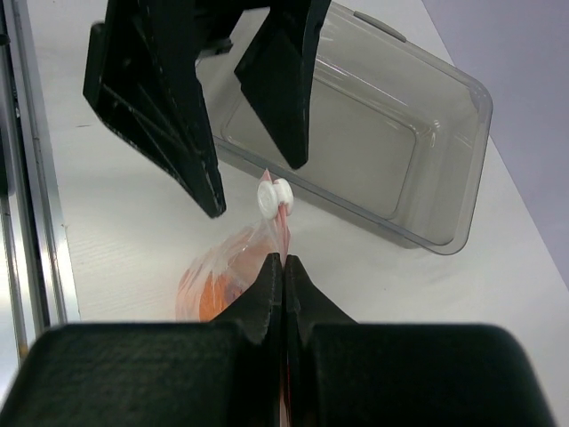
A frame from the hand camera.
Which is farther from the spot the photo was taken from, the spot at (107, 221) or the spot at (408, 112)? the spot at (408, 112)
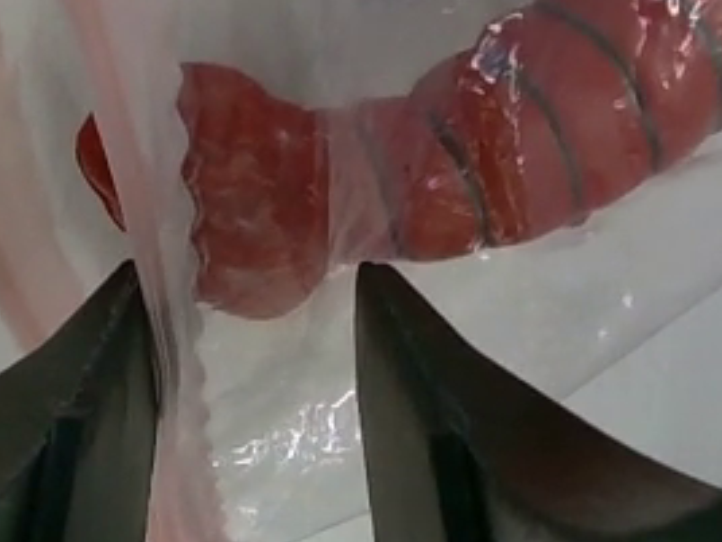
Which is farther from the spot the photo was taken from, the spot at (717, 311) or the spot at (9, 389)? the spot at (717, 311)
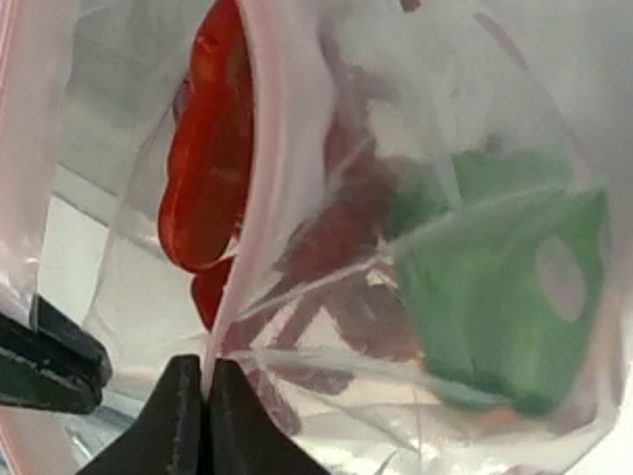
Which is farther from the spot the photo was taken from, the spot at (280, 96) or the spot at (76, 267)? the spot at (76, 267)
